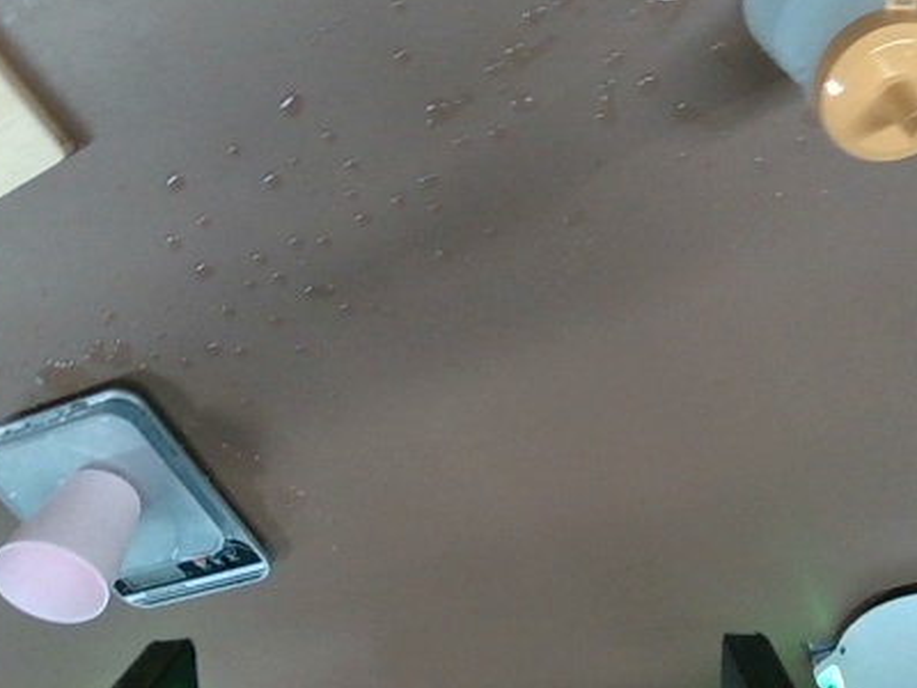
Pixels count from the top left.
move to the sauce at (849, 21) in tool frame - 13.9 centimetres to the right, then 15.5 centimetres up, then 19.3 centimetres forward.
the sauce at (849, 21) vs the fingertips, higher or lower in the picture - Higher.
